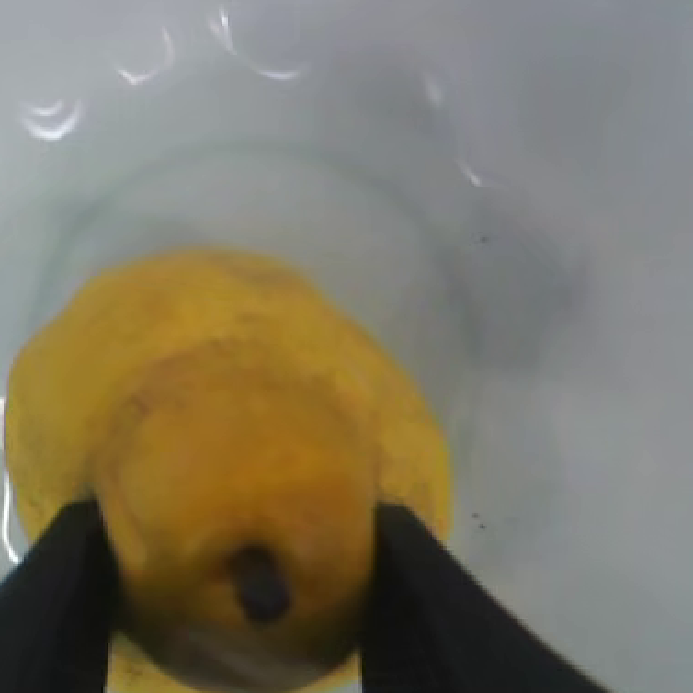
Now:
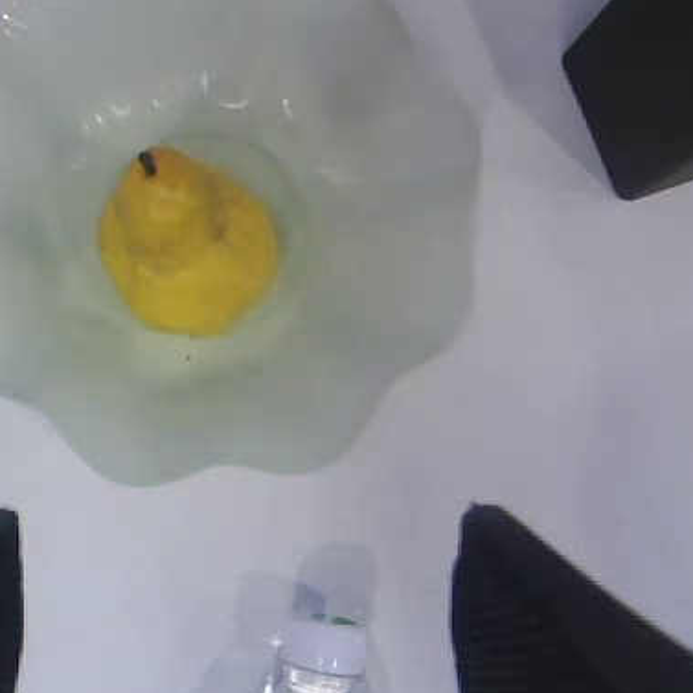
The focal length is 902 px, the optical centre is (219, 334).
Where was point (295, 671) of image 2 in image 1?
out of view
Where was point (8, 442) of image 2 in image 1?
out of view
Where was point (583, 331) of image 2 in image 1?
out of view
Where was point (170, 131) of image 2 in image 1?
[166, 142]
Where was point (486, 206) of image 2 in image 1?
out of view
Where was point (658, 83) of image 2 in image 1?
out of view
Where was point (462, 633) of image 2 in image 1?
on the gripper
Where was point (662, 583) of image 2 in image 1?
out of view
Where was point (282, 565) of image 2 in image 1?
out of view
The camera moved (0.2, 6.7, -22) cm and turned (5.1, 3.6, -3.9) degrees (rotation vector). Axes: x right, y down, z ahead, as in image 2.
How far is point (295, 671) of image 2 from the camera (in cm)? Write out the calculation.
Match in image 1: out of view, so can't triangulate
Depth by eye: about 34.0 cm
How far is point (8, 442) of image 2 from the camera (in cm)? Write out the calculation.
Match in image 1: out of view, so can't triangulate
Depth by eye: about 38.7 cm
